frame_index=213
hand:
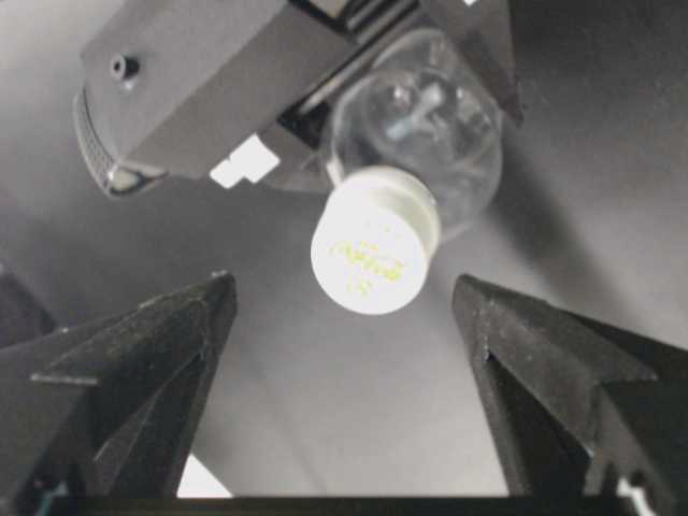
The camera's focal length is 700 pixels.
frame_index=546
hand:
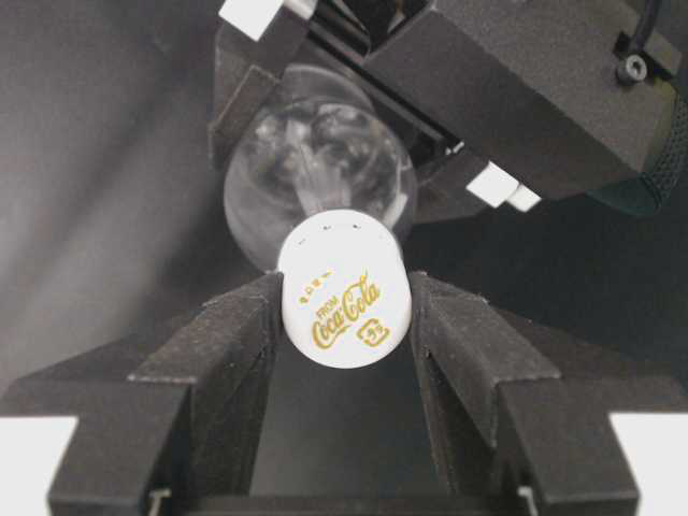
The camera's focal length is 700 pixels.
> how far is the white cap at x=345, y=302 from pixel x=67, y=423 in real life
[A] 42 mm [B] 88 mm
B
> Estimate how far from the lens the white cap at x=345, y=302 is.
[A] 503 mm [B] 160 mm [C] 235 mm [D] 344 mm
B
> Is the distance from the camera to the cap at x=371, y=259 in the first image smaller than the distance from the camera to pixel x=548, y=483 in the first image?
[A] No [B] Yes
A
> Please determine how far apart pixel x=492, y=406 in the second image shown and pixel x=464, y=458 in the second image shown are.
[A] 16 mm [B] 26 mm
B
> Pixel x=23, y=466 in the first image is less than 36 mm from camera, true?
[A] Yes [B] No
B
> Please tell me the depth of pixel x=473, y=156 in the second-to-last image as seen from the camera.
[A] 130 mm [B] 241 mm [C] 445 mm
B
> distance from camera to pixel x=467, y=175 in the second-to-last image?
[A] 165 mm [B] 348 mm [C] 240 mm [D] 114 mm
C
